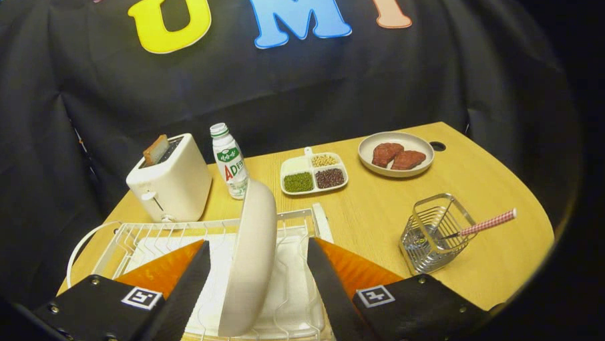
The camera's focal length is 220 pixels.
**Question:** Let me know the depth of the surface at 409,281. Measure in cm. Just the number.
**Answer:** 8.1

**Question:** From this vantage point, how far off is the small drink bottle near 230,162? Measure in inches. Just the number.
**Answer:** 16.6

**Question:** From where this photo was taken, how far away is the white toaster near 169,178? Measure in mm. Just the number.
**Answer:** 348

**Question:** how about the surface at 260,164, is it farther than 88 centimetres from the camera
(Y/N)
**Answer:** N.

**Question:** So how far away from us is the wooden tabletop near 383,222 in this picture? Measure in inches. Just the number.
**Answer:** 14.4

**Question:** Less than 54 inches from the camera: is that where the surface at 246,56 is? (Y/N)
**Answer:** Y.

